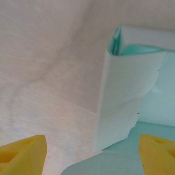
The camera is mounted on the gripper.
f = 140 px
[request] Guess how far the spot at (50, 95) is from the lens. I need it in m.
[reply] 0.160
[request] the depth at the spot at (83, 13) in m?
[reply] 0.103
[request] Work out how far the paper box at (122, 98) is from the camera's viewpoint. I need it in m.
[reply] 0.096
